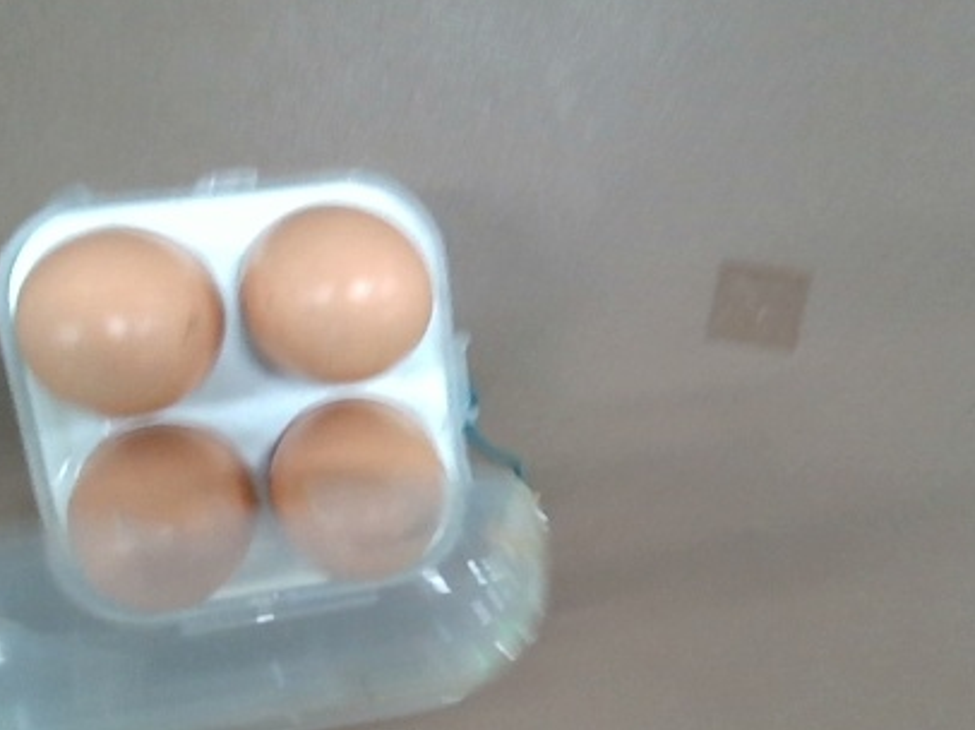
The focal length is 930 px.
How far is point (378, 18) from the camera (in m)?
0.239
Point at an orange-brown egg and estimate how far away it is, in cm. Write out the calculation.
Location: (164, 500)
Endpoints: (68, 518), (255, 518)
Apparent span = 255 - 68 = 187 px
Actual span ≈ 4.1 cm
Depth = focal length · actual span / apparent span = 930 · 4.1 / 187 = 20.4 cm
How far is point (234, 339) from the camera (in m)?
0.211
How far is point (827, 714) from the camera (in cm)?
31.6
